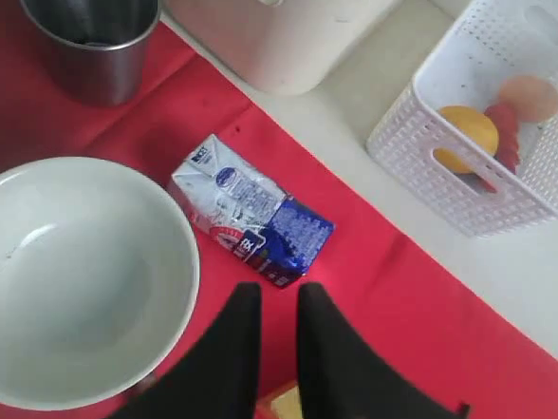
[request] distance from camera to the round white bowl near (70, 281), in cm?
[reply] 28.3 cm
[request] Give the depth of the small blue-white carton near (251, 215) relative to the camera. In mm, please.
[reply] 286 mm
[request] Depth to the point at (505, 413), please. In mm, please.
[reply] 342 mm
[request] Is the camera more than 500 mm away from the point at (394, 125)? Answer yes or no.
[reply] No
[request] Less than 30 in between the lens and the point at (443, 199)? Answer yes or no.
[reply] Yes
